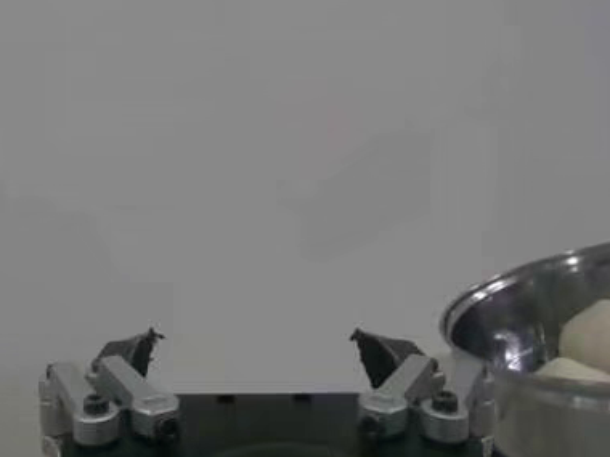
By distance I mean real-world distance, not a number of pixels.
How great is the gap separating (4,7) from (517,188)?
0.686 meters

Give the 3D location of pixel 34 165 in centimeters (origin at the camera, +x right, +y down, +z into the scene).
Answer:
(-34.8, -8.0, 63.5)

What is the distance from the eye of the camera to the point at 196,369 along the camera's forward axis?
26.57 inches

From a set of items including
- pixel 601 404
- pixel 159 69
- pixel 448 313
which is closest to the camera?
pixel 601 404

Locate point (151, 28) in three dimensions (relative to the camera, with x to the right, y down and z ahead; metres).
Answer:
(-0.190, -0.248, 0.627)

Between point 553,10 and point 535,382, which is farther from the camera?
point 553,10

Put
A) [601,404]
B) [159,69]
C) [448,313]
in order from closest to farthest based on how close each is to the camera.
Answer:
1. [601,404]
2. [448,313]
3. [159,69]

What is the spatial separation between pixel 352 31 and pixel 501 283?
0.346 meters

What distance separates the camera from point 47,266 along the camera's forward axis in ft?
2.121

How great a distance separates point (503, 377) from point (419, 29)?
0.462 m

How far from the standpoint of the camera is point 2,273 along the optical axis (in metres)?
0.644

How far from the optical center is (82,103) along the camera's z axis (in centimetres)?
63.1

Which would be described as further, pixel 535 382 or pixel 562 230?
pixel 562 230

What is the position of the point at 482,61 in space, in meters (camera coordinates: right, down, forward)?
(0.212, -0.203, 0.674)

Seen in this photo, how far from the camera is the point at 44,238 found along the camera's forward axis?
2.109 feet

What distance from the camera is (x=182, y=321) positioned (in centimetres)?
66.6

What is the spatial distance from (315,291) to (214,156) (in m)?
0.212

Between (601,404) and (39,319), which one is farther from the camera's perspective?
(39,319)

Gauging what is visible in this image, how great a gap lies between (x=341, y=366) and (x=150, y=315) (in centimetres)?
25.4

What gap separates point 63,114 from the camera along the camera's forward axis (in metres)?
0.631

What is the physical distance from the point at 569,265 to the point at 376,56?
0.320 metres

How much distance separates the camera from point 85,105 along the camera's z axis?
63.1 centimetres

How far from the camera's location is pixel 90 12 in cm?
62.1
